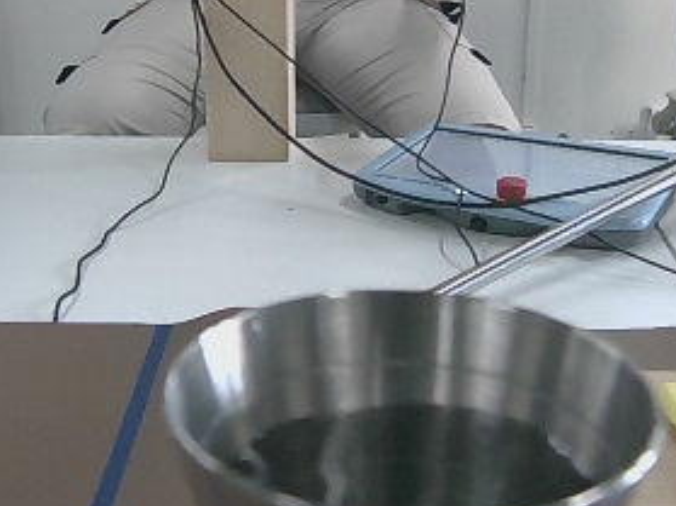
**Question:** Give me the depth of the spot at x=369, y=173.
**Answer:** around 114.6 cm

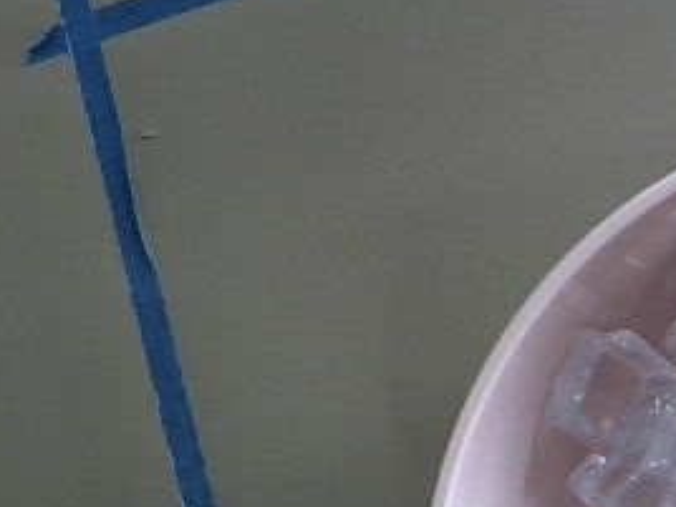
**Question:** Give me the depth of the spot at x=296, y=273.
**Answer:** around 34.9 cm

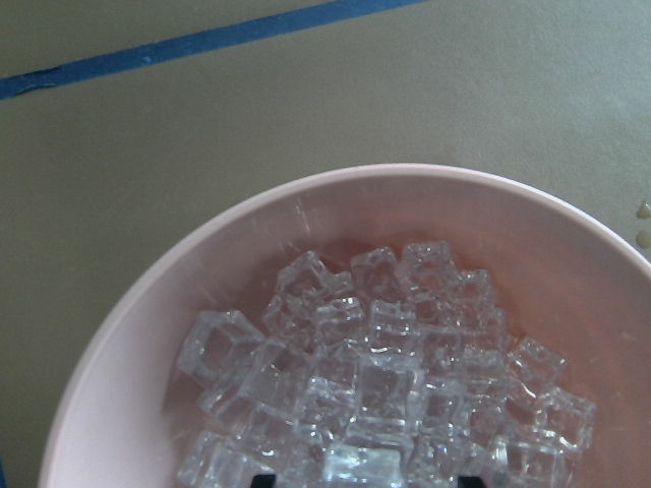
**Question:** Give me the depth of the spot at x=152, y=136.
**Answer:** around 22.9 cm

